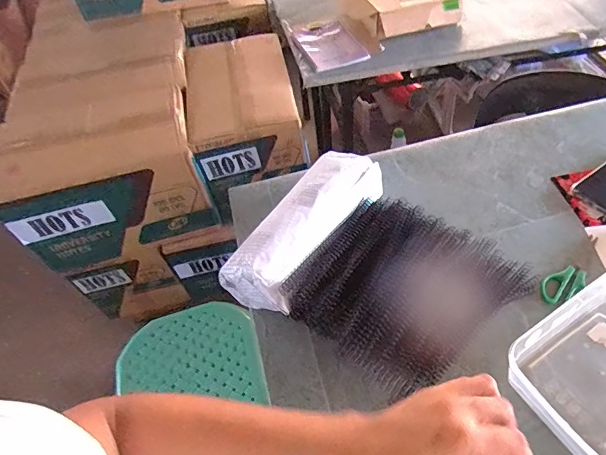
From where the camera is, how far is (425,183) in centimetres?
71.8

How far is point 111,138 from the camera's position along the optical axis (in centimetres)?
113.9

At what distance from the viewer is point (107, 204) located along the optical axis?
3.904 ft

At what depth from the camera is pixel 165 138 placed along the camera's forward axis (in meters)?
1.09

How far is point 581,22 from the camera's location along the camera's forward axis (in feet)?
4.25

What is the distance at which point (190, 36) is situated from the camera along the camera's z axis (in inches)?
63.80

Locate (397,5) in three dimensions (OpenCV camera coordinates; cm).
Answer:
(28.9, -66.4, 130.5)

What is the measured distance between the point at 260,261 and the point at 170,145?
2.155 ft

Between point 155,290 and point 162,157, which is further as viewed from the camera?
point 155,290

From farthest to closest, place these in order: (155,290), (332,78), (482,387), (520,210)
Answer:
(155,290)
(332,78)
(520,210)
(482,387)

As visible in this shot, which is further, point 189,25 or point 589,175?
point 189,25

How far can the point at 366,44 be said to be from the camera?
130.8 centimetres

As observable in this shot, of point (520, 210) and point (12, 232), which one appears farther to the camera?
point (12, 232)

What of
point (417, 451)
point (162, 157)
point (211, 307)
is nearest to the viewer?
point (417, 451)

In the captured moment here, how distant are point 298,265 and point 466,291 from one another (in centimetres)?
21.9

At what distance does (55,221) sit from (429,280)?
3.419 feet

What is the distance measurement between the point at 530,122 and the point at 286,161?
0.63 meters

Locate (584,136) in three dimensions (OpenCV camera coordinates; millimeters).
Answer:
(522, -170, 750)

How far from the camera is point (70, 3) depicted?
1740mm

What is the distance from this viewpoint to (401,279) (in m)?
0.51

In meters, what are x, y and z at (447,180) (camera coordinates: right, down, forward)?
(0.249, -0.080, 0.720)

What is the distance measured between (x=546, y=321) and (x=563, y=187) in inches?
12.36

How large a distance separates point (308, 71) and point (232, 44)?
33.7 centimetres
